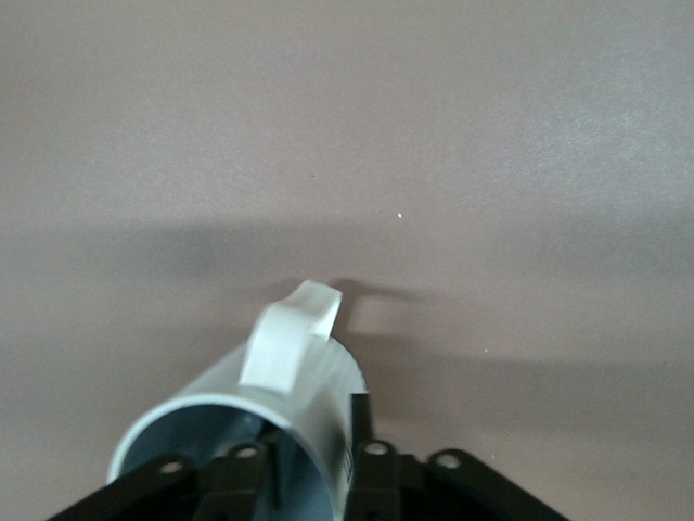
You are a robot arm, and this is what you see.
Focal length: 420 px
does the camera sit more than 34 cm from point 373,35
Answer: no
Report the depth value at the cup near 315,380. In cm, please.
Answer: approx. 15.6 cm
Is point 52,356 at less than 10 cm from the camera?
Answer: no
Report the depth value at point 503,449. In cm, please.
Answer: approx. 21.8 cm
depth of point 460,360
In cm, please.
Answer: approx. 21.5 cm
